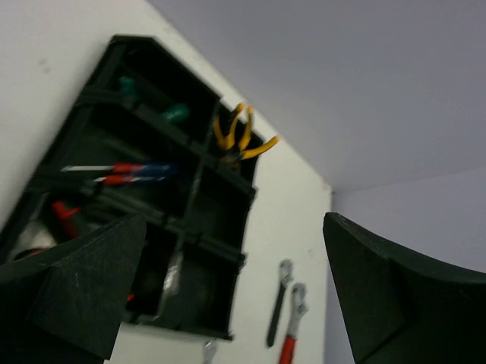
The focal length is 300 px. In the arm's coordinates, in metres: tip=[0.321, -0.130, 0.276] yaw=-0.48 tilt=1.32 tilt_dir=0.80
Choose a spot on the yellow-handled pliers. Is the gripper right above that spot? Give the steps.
Yellow-handled pliers: pixel (235, 153)
Spot straight below the gripper: (51, 251)
Offset right in the image ~ 0.254 m
Offset up in the image ~ 0.188 m
Image right, in the arm's axes = (cos(yaw), sin(yaw)) = (cos(-0.48), sin(-0.48)) = (0.887, -0.462)
Image up, in the arm's axes = (-sin(yaw), cos(yaw)) = (0.462, 0.887)
Move = offset right * image right + offset up * image up = 0.254 * (0.887, -0.462) + 0.188 * (0.462, 0.887) = (0.312, 0.049) m
Target = tip + move = (0.321, -0.130) + (0.312, 0.049) = (0.633, -0.081) m
Length of the move = sqrt(0.312**2 + 0.049**2) = 0.316 m
Lined up (within 0.02 m)? 0.316 >= 0.02, so no
